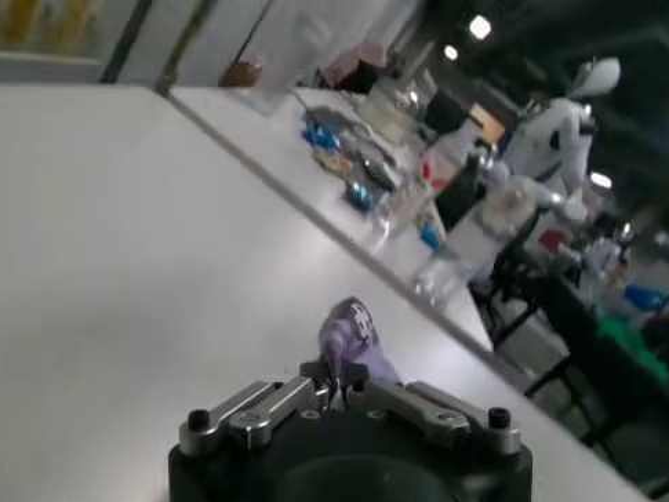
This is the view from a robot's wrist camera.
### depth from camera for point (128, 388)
~0.22m

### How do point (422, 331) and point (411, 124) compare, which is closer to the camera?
point (422, 331)

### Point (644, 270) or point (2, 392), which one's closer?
point (2, 392)

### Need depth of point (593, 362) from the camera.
~2.40m

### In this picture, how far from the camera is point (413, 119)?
~2.17m

